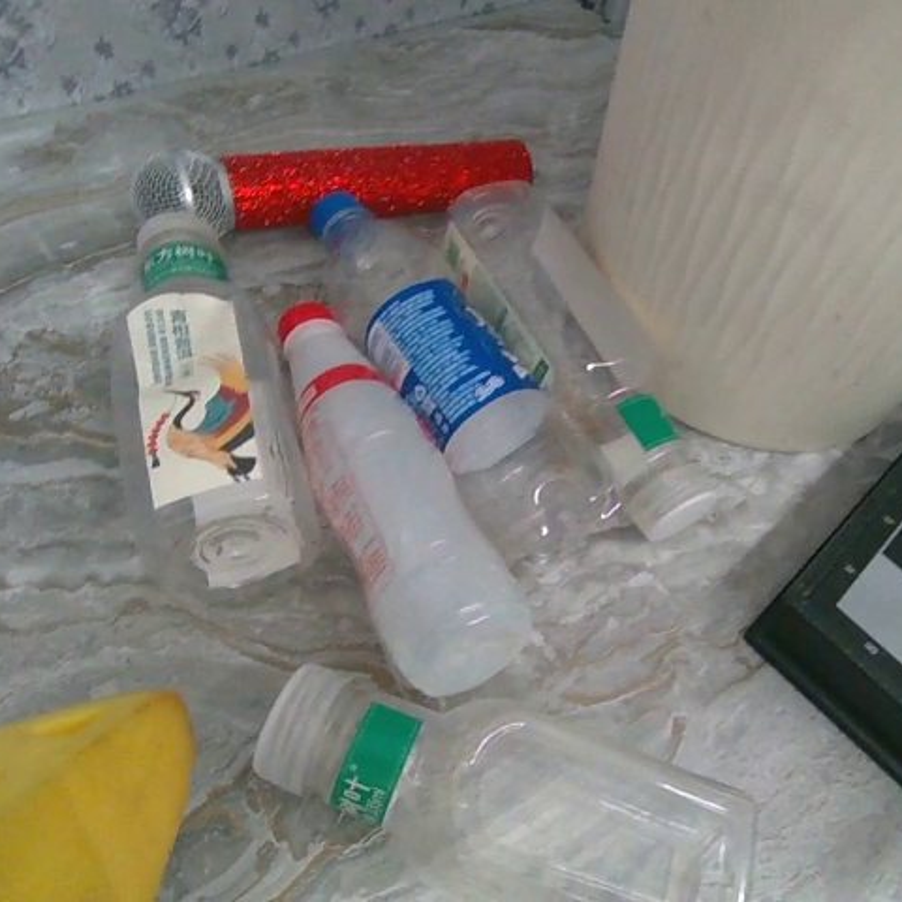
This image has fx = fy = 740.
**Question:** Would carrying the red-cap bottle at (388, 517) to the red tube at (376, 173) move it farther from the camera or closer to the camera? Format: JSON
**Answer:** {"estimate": "farther"}

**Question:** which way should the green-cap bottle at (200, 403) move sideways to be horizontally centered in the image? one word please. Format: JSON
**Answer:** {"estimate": "right"}

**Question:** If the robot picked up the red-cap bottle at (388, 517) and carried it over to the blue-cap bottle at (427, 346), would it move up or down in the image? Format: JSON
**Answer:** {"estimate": "up"}

